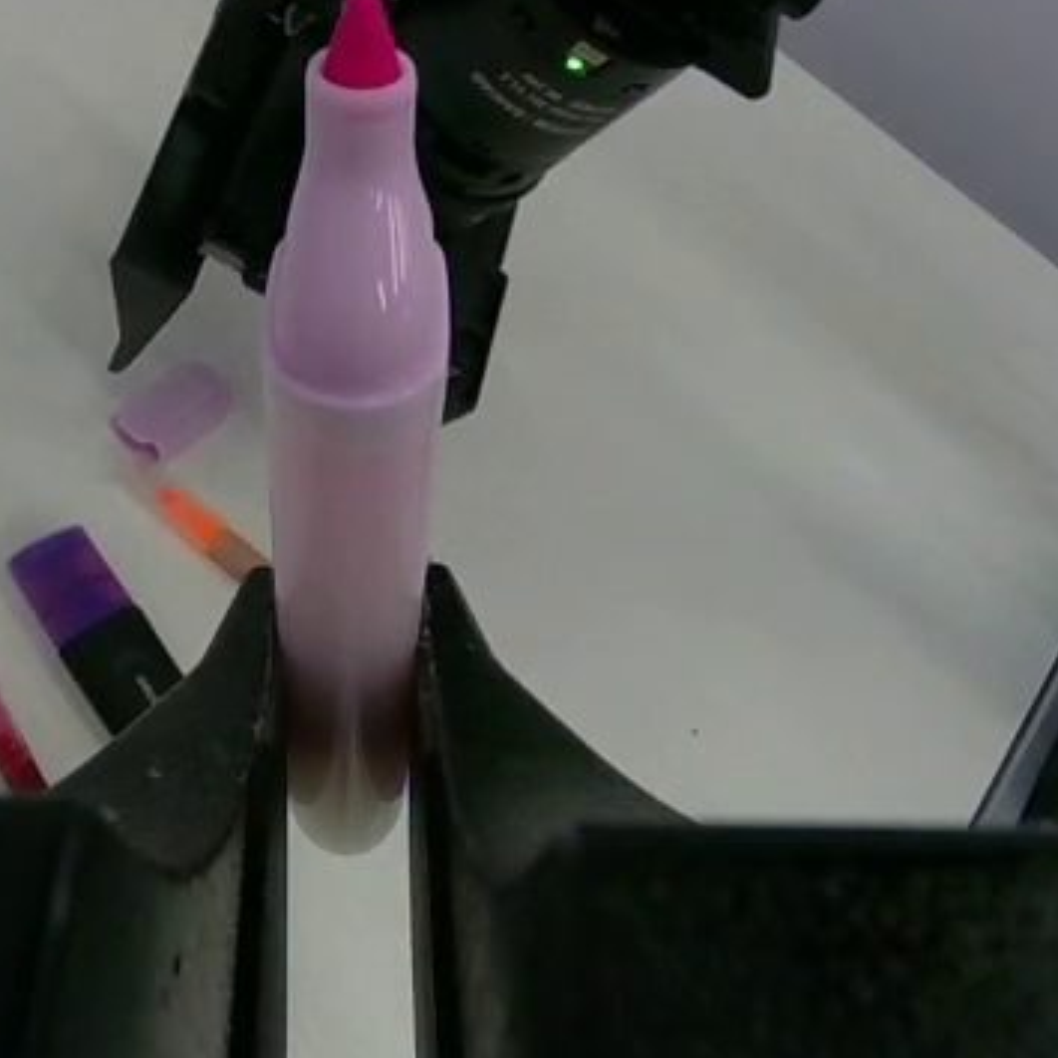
### If the image centre were the origin and the x-axis pointed right, would the lilac cap at (x=64, y=578)'s x value be negative or positive?
negative

### Mirror this picture across its horizontal midline: is the lilac cap at (x=64, y=578) now right or left of centre?
left

